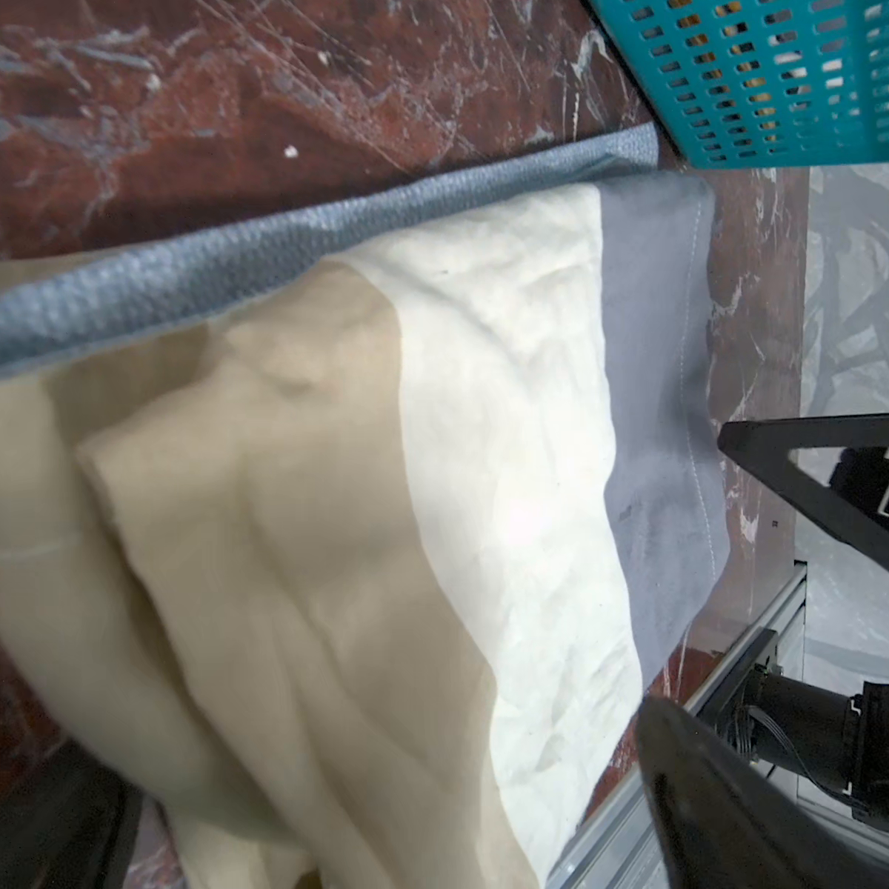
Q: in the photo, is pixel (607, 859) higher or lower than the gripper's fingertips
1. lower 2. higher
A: 1
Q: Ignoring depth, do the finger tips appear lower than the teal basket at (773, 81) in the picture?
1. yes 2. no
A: 1
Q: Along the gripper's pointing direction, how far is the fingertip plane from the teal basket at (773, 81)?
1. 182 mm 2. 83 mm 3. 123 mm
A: 1
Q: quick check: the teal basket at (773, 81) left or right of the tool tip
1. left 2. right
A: 2
